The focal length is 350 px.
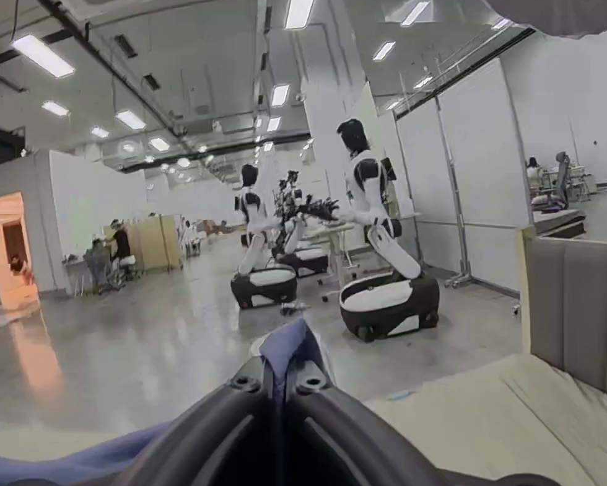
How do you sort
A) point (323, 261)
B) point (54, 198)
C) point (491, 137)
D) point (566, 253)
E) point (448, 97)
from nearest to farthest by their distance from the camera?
point (566, 253), point (491, 137), point (448, 97), point (323, 261), point (54, 198)

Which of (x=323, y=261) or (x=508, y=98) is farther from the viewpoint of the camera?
(x=323, y=261)

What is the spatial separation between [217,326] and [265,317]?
1.644 ft

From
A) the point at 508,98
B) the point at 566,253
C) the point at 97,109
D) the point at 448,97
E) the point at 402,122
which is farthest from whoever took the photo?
the point at 97,109

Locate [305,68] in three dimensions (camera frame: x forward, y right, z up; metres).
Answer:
(5.806, 0.064, 3.112)

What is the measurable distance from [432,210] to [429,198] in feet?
0.450

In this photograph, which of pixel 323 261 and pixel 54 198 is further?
pixel 54 198

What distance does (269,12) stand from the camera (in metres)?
5.936

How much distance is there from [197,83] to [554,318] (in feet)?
30.328

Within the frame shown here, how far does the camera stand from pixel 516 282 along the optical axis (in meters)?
2.507

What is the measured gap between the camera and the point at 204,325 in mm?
3565

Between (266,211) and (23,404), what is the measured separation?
297.4 cm

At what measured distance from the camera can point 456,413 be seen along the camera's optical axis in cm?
75.7

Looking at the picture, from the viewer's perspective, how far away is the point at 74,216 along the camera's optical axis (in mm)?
6542

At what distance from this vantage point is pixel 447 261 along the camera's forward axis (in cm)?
357.4

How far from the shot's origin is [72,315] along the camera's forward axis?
458.7 cm

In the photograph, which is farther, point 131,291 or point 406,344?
point 131,291

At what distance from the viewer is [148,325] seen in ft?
12.509

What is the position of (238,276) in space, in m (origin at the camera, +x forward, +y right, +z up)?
(3.847, -0.712, -0.378)

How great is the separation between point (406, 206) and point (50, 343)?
4264 mm

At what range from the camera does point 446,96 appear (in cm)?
285.6

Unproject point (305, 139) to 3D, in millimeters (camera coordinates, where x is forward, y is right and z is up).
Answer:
(8585, 73, 2579)

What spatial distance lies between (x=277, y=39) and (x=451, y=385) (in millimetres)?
7315
